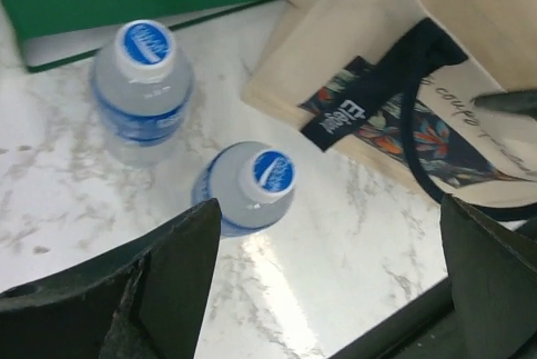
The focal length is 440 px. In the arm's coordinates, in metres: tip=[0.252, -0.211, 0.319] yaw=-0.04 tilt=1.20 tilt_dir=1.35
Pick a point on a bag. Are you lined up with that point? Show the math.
Bag: pixel (494, 3)
Spot straight below the gripper: (201, 255)
Offset right in the picture ~ 0.229 m
Offset up in the picture ~ 0.230 m
Picture right, in the arm's axes = (cos(yaw), sin(yaw)) = (cos(-0.04), sin(-0.04)) = (0.999, -0.040)
Picture up, in the arm's axes = (-sin(yaw), cos(yaw)) = (0.040, 0.999)
Move = offset right * picture right + offset up * picture up = 0.229 * (0.999, -0.040) + 0.230 * (0.040, 0.999) = (0.238, 0.221) m
Goal = tip + move = (0.252, -0.211) + (0.238, 0.221) = (0.490, 0.010) m
Distance to move = sqrt(0.238**2 + 0.221**2) = 0.325 m
Lined up (within 0.02 m)? 0.325 >= 0.02, so no
